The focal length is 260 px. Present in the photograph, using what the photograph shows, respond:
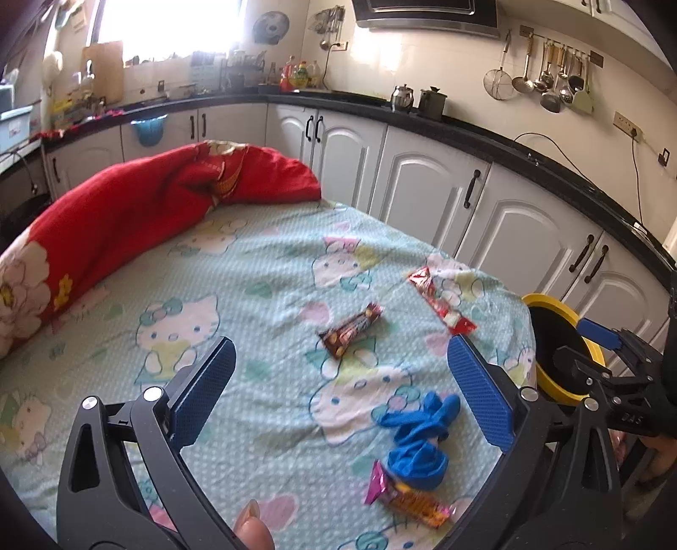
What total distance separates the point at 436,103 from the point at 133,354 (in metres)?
1.380

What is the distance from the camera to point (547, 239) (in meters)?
0.556

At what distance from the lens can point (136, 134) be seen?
79.6 cm

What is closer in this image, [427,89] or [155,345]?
[155,345]

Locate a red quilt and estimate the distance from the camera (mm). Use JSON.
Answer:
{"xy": [127, 212], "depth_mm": 256}

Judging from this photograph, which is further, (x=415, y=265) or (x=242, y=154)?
(x=242, y=154)

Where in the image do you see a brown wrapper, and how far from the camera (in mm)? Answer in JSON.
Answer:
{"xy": [350, 330], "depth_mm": 242}

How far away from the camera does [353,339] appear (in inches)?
9.83

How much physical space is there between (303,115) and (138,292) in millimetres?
1134

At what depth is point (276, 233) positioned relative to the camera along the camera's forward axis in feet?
1.225

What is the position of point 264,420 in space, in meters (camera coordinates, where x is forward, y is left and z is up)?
(0.172, 0.057, -0.117)

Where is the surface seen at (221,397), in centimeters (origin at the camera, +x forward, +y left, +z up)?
(17.7, 9.5, -10.4)

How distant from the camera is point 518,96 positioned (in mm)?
777

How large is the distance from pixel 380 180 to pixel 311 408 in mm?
885

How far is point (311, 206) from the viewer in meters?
0.448

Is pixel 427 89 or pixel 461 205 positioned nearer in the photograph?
pixel 461 205

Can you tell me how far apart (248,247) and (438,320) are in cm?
25.1

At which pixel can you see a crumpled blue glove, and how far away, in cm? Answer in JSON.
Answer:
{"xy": [417, 440], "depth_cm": 15.5}

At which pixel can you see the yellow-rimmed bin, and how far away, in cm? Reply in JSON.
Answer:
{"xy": [550, 303], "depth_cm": 42.9}

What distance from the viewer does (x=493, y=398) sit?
2.72 inches

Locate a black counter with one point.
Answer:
[466,127]

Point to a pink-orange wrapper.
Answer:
[406, 499]

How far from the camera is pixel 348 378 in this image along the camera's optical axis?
0.214m
